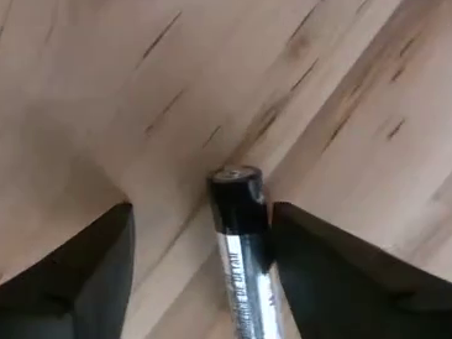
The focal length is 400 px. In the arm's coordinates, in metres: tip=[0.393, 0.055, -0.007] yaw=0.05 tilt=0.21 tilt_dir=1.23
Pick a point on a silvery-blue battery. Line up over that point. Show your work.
Silvery-blue battery: pixel (238, 203)
Spot straight below the gripper: (208, 220)
Error right in the image ≈ 0.006 m
Error up in the image ≈ 0.007 m
Image right, in the arm's axes = (cos(yaw), sin(yaw)) = (cos(0.05), sin(0.05)) = (0.999, 0.050)
Image up, in the arm's axes = (-sin(yaw), cos(yaw)) = (-0.050, 0.999)
Move = error right × image right + error up × image up = 0.006 × (0.999, 0.050) + 0.007 × (-0.050, 0.999) = (0.006, 0.007) m
New position = tip + move = (0.393, 0.055) + (0.006, 0.007) = (0.399, 0.062) m
Distance to move = √(0.006² + 0.007²) = 0.009 m
Already lined up (within 0.02 m)? 0.009 < 0.02, so yes
